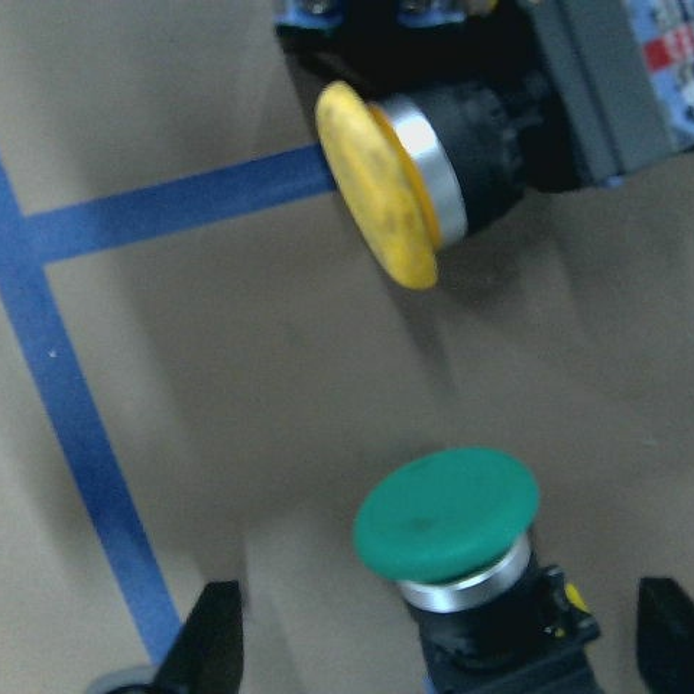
Please tell me if, in the camera image, the end effector must shift up or down to be aimed at the green button.
A) down
B) up
B

Estimate how far from the lens the green button is.
A) 2.3 inches
B) 0.5 inches
C) 1.1 inches
D) 5.0 inches
D

